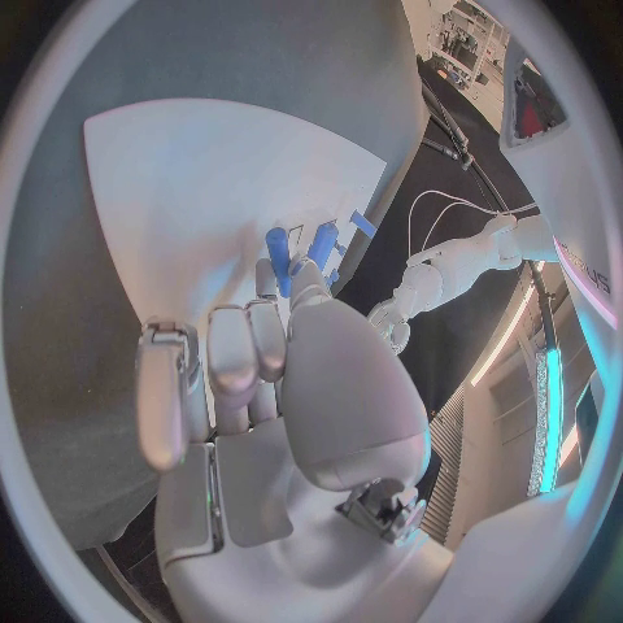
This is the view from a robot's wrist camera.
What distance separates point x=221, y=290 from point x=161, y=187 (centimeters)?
7.6
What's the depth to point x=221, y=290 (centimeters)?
12.2
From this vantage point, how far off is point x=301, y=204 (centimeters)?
14.3
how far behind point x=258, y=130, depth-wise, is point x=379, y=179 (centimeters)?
21.5
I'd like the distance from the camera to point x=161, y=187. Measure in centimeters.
5.1
